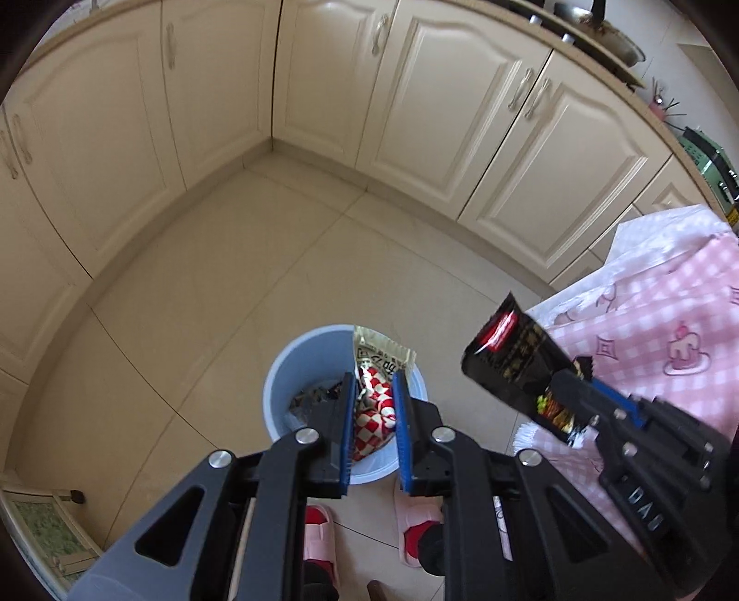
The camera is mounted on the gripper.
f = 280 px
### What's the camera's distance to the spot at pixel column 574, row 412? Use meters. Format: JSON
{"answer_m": 0.112}

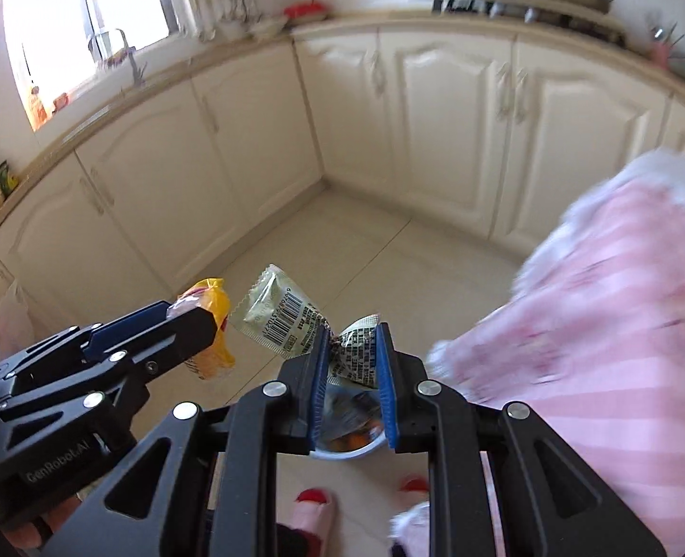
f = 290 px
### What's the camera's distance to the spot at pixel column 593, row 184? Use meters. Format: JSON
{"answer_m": 0.521}

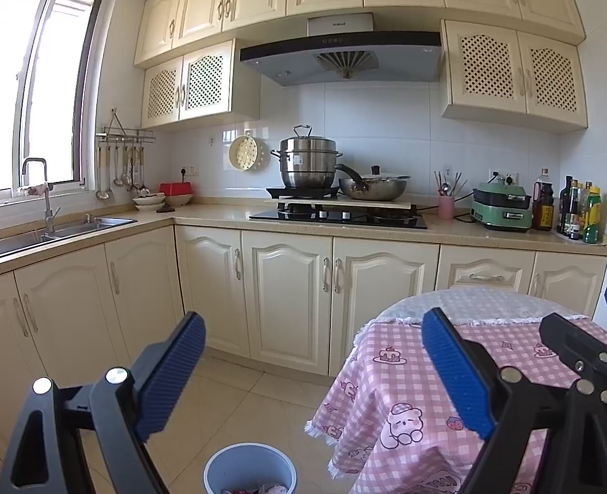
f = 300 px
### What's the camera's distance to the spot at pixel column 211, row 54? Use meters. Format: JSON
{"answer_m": 1.405}

